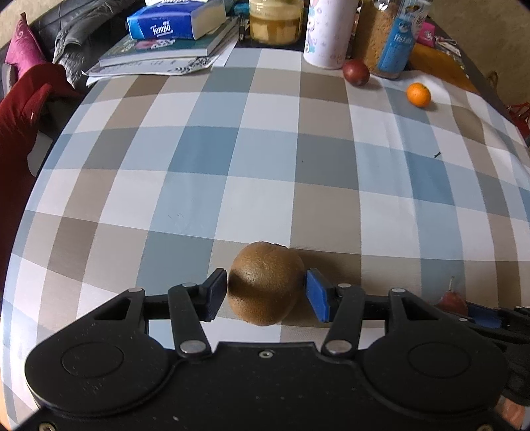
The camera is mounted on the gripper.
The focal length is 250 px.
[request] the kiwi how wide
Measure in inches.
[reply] approximately 1.9 inches
